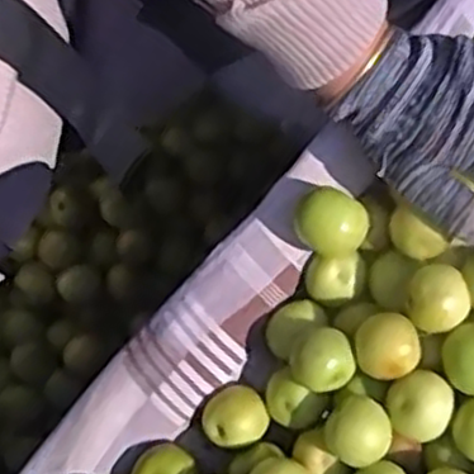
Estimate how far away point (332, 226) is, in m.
0.431
